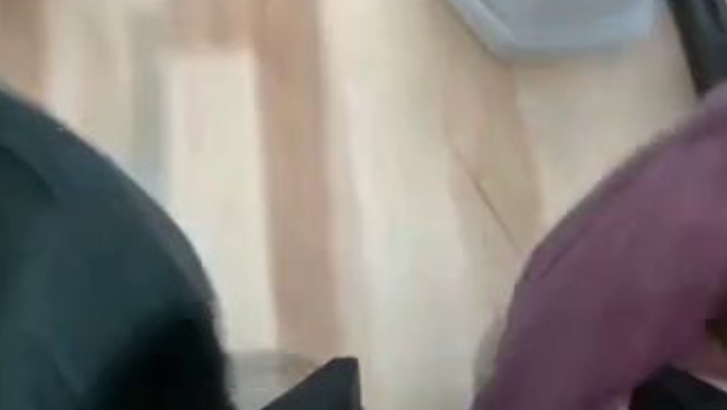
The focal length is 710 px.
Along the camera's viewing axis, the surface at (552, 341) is one hundred two millimetres out.
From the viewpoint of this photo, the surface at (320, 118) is three hundred fifty-three millimetres away.
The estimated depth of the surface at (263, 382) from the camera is three hundred two millimetres.
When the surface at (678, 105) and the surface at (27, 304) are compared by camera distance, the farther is the surface at (678, 105).
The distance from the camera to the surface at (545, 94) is three hundred fifty-eight millimetres.
